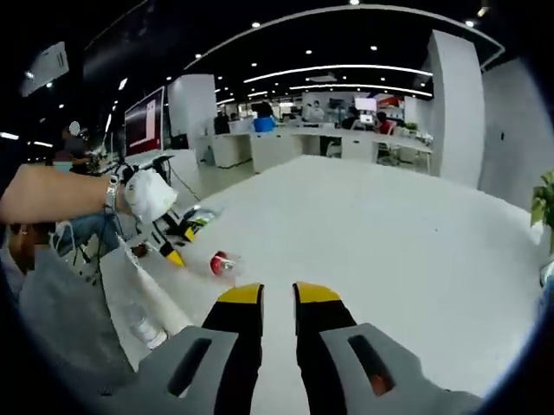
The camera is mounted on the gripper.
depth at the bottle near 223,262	29.1 cm
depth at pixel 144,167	44.7 cm
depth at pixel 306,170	82.2 cm
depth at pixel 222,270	30.1 cm
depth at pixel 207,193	260.1 cm
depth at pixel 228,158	358.6 cm
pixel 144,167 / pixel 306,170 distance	66.0 cm
